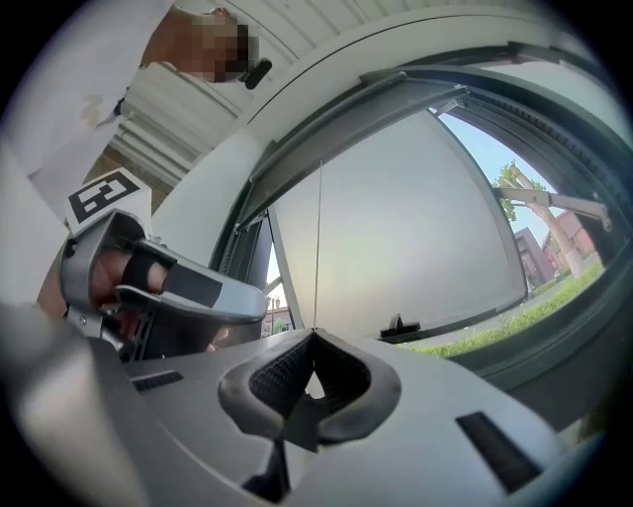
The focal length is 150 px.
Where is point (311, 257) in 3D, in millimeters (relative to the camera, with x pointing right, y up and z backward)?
(-20, -12, -594)

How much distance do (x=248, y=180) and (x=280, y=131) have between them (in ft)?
2.53

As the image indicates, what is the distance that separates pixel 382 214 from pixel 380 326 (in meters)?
0.36

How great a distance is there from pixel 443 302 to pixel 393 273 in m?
0.17

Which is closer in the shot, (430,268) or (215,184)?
(430,268)

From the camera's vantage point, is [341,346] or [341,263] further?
[341,263]

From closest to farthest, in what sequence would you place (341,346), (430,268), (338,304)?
(341,346) → (430,268) → (338,304)

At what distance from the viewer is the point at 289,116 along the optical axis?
0.96m

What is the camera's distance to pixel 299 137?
533 mm

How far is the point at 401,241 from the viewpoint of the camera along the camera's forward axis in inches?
16.52

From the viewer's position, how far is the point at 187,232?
424mm

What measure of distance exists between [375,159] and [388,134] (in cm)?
13.0

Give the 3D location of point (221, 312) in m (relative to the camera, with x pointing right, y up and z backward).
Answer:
(-0.060, -0.036, -0.082)

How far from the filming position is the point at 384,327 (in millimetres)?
414

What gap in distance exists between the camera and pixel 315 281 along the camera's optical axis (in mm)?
574

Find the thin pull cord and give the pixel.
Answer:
(317, 253)

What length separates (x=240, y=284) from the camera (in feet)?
0.33

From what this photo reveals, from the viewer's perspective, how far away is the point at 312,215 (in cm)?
61.2
